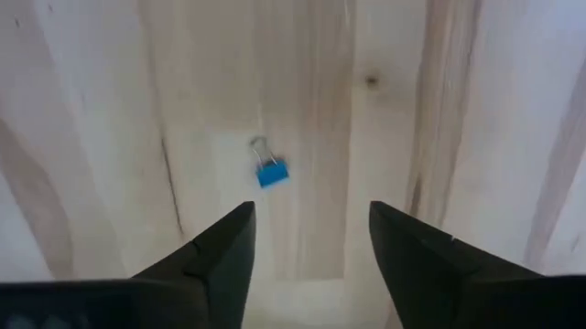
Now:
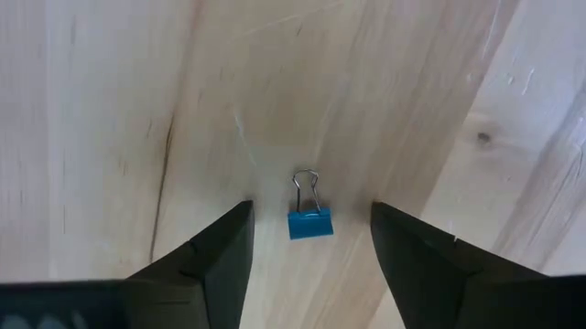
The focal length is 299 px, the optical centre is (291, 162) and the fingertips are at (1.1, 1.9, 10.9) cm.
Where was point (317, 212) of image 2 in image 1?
[273, 164]
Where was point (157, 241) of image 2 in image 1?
[181, 216]
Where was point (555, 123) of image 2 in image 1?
[418, 56]
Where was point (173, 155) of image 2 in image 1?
[171, 155]
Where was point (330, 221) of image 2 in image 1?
[282, 168]
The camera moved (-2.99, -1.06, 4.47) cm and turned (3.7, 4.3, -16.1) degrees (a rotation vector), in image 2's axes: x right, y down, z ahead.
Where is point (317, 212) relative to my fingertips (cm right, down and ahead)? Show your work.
In image 1: (273, 164)
Lens distortion: small
Corrected for the turn = (273, 164) rotated by (-3.7, -4.3, 16.1) degrees = (248, 175)
Parallax in x = 248 - 317 = -69 px
Pixels from centre = 248 - 291 = -43 px
Depth = (focal length · move right - pixels from centre · move ahead) / parallax = (299 · (-2.99) - (-43) · 4.47) / (-69) = (-894.01 - (-192.21)) / (-69) = -701.8 / (-69) = 10.2 cm
Right of the camera = (x - centre x) · depth / focal length = (317 - 291) · 10.2 / 299 = 0.9 cm
Down from the camera = (y - centre y) · depth / focal length = (212 - 162) · 10.2 / 299 = 1.7 cm
Offset = (right, down, depth) - fingertips = (0.9, 1.7, 10.2) - (1.1, 1.9, 10.9) = (-0.2, -0.2, -0.7) cm
If I closed now, would that point be between the fingertips? yes
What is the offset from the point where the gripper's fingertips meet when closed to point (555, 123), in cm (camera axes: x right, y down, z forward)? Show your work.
In image 1: (418, 56)
Lens distortion: small
Corrected for the turn = (418, 56) rotated by (-3.7, -4.3, 16.1) degrees = (411, 114)
Parallax in x = 411 - 555 = -144 px
Pixels from centre = 411 - 291 = 120 px
Depth = (focal length · move right - pixels from centre · move ahead) / parallax = (299 · (-2.99) - 120 · 4.47) / (-144) = (-894.01 - 536.4) / (-144) = -1430.41 / (-144) = 9.9 cm
Right of the camera = (x - centre x) · depth / focal length = (555 - 291) · 9.9 / 299 = 8.7 cm
Down from the camera = (y - centre y) · depth / focal length = (123 - 162) · 9.9 / 299 = -1.3 cm
Offset = (right, down, depth) - fingertips = (8.7, -1.3, 9.9) - (1.1, 1.9, 10.9) = (7.6, -3.2, -1.0) cm
If I closed now, would that point be between the fingertips? no
